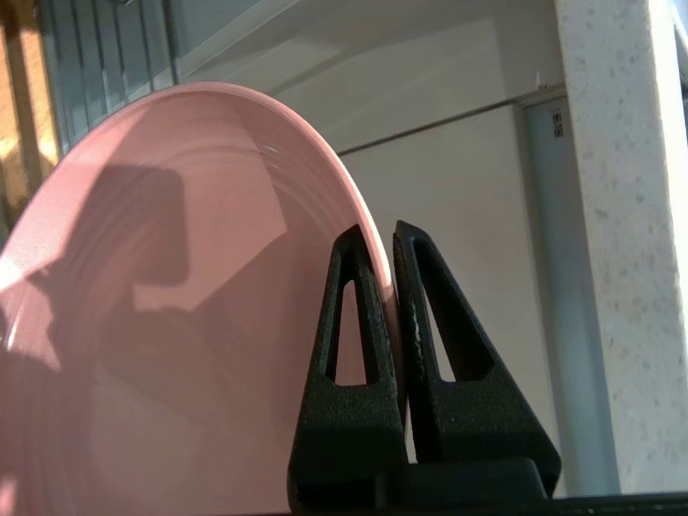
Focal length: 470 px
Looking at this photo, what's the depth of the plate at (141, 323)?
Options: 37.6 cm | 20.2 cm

20.2 cm

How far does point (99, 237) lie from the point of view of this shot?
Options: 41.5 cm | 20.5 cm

20.5 cm

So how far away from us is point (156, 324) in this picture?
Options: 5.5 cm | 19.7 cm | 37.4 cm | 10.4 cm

19.7 cm

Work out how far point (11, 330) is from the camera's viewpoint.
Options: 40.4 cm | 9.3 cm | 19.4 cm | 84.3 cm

19.4 cm

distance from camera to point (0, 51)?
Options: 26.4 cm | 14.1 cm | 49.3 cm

26.4 cm

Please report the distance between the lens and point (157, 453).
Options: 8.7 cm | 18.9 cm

18.9 cm

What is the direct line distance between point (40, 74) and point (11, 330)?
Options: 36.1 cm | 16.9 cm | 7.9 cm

16.9 cm

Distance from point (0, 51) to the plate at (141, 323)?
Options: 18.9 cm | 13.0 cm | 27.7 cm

18.9 cm

